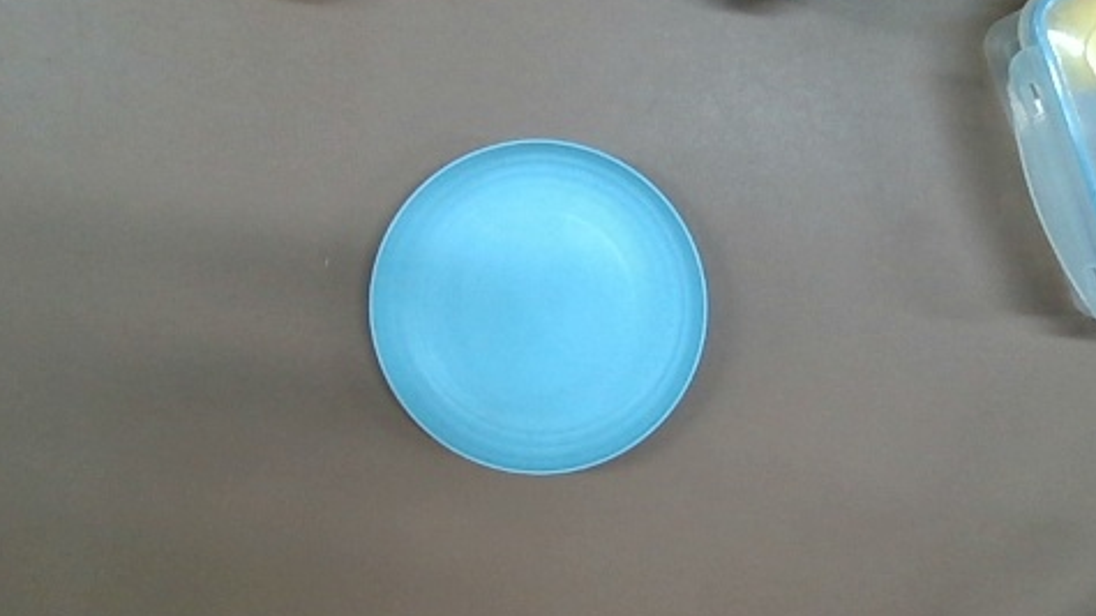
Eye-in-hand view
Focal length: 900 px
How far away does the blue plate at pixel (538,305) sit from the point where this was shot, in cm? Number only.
54.2
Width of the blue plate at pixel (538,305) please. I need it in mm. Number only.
203
